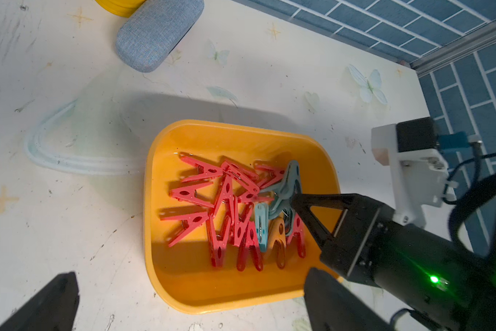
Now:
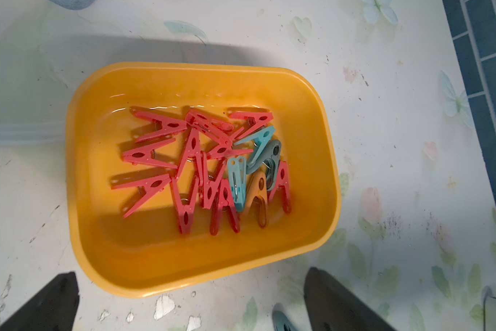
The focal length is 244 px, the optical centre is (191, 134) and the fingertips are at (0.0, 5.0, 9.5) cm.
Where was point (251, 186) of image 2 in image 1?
[272, 230]
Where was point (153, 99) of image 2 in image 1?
[198, 148]
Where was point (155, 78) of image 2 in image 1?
[203, 132]
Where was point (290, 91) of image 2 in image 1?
[307, 153]
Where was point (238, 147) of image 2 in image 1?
[262, 195]
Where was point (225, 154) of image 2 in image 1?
[252, 200]
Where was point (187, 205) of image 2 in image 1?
[220, 241]
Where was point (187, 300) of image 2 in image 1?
out of view
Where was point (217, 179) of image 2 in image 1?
[245, 220]
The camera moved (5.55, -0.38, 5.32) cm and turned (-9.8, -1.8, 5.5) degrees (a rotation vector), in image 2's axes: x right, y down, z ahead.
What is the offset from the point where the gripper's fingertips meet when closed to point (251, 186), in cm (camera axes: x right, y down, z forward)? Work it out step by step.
In image 1: (272, 230)
Lens distortion: small
Corrected for the turn = (272, 230) rotated by (9.8, 1.8, -5.5) degrees = (283, 177)
Shift in x = 283 − 251 = 32 px
Pixels from centre = 283 − 191 = 92 px
Depth = (focal length × move right − pixels from centre × move ahead) / shift = (244 × 5.55 − 92 × 5.32) / 32 = (1354.2 − 489.44) / 32 = 864.76 / 32 = 27.0 cm
Right of the camera ≈ 6.6 cm
Down from the camera ≈ 5.3 cm
From the fingertips = (right, down, depth) − fingertips = (6.6, 5.3, 27.0) − (0.0, 5.0, 9.5) = (6.6, 0.3, 17.5) cm
Would the fingertips close on that exact spot? no
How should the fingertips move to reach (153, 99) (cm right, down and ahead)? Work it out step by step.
In image 1: (198, 148)
Lens distortion: small
Corrected for the turn = (198, 148) rotated by (9.8, 1.8, -5.5) degrees = (205, 105)
Shift in x = 205 − 153 = 52 px
Pixels from centre = 205 − 191 = 14 px
Depth = (focal length × move right − pixels from centre × move ahead) / shift = (244 × 5.55 − 14 × 5.32) / 52 = (1354.2 − 74.48) / 52 = 1279.72 / 52 = 24.6 cm
Right of the camera ≈ -3.8 cm
Down from the camera ≈ -3.3 cm
From the fingertips = (right, down, depth) − fingertips = (-3.8, -3.3, 24.6) − (0.0, 5.0, 9.5) = (-3.8, -8.3, 15.1) cm
Would the fingertips close on that exact spot? no
